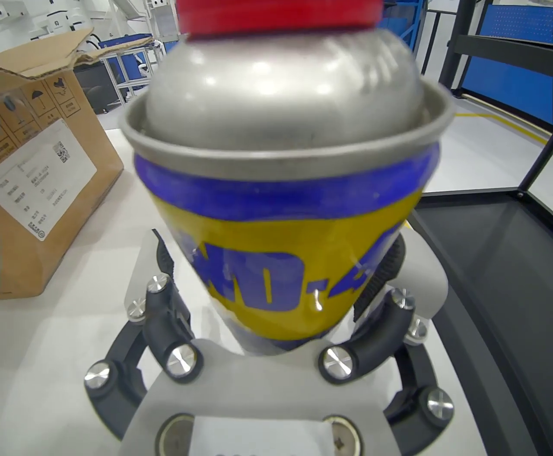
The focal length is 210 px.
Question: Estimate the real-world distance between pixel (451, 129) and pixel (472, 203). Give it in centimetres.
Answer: 190 centimetres

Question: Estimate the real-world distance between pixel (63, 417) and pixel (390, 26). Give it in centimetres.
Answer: 339 centimetres

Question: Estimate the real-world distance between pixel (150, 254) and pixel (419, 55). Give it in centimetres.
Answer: 353 centimetres

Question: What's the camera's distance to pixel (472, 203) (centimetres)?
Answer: 52 centimetres

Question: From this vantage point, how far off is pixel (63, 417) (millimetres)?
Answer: 122 millimetres

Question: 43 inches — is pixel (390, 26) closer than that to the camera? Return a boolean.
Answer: false

